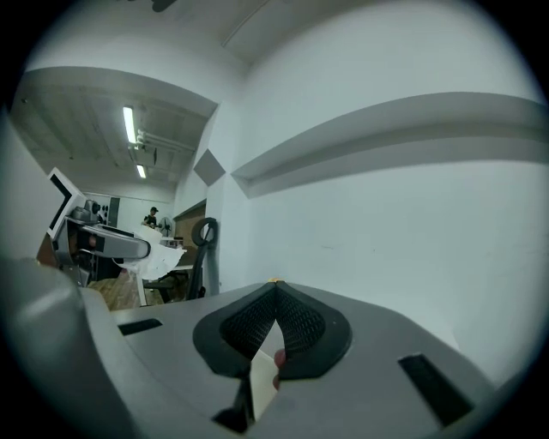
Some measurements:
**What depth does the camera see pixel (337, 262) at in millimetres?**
~457 mm

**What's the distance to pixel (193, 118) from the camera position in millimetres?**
~1824 mm

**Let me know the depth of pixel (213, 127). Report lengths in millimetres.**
~738 mm

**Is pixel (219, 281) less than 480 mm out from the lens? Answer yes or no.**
no

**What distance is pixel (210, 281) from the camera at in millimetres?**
~821 mm

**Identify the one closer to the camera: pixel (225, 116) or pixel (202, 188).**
pixel (225, 116)

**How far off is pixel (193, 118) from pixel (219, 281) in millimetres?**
~2795 mm

